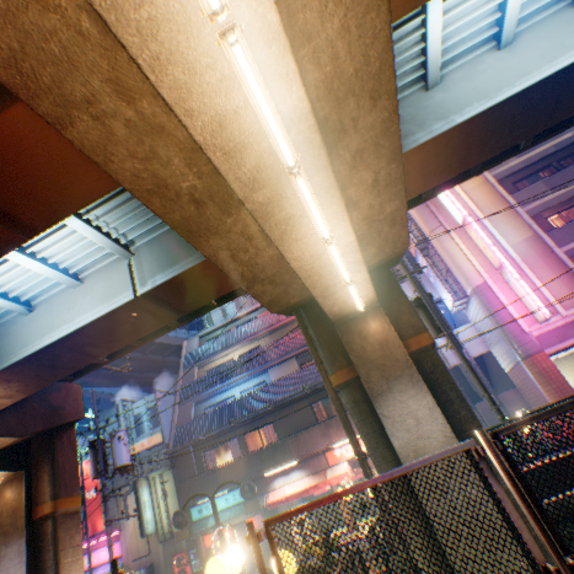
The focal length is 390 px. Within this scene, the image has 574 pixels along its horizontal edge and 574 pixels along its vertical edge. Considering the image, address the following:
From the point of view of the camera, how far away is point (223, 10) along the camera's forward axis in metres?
3.42

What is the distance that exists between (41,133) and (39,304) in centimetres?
722

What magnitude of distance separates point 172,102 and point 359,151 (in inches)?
155

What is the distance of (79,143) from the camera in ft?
15.6

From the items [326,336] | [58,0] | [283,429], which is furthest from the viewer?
[283,429]

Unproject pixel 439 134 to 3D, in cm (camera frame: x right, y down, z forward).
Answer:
(338, -346, 896)

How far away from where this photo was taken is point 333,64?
17.3 ft

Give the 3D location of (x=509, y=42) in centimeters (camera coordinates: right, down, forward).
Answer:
(503, -561, 907)

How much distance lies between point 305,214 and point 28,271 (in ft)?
25.4

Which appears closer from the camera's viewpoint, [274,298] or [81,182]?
[81,182]

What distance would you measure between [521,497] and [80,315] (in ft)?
32.9

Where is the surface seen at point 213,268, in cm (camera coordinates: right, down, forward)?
(-197, -51, 1016)

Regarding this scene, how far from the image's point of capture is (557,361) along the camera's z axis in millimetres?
29305

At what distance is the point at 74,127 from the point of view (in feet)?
14.9

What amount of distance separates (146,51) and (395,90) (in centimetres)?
409

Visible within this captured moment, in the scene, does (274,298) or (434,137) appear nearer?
(434,137)

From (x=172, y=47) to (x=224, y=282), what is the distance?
7714 millimetres

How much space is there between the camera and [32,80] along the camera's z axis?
3.88 metres

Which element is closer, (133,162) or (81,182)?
(133,162)

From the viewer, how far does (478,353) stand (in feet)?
93.4

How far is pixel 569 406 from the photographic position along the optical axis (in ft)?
13.5

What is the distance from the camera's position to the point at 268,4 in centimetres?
365

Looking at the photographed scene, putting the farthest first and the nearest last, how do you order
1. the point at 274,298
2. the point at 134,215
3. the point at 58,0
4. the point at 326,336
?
the point at 326,336
the point at 274,298
the point at 134,215
the point at 58,0
